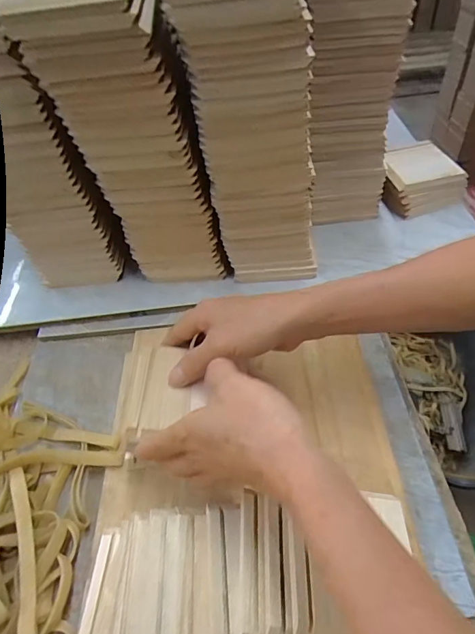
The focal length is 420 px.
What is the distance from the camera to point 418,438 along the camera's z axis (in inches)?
15.08

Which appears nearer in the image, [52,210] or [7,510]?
[7,510]

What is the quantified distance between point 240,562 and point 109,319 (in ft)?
1.043

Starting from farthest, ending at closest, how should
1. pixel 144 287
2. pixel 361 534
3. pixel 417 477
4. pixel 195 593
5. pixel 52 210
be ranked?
1. pixel 144 287
2. pixel 52 210
3. pixel 417 477
4. pixel 195 593
5. pixel 361 534

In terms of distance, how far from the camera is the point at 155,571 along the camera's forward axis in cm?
28.6

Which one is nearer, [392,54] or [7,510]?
[7,510]

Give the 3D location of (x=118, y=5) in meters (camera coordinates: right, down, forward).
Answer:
(-0.080, -0.211, 0.294)

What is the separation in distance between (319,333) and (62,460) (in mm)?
257

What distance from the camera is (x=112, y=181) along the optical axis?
42.3 cm

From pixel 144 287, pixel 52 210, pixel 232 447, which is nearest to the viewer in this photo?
pixel 232 447

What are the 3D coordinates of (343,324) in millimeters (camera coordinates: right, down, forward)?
(85, 6, 328)

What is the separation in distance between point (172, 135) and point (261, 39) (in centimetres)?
10.8

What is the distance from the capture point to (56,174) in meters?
0.426

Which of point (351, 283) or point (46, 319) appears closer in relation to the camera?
point (351, 283)

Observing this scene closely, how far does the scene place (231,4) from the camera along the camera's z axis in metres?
0.299

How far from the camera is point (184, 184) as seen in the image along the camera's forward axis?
1.394 feet

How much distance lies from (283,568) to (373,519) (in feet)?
0.324

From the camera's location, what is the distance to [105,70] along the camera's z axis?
0.333m

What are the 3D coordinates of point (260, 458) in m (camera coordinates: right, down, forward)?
(0.013, 0.077, 0.224)

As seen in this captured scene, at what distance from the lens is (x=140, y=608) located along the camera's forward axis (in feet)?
0.894

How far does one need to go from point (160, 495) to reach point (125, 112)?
0.329m

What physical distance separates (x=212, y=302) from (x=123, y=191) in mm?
169

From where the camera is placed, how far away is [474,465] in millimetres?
931
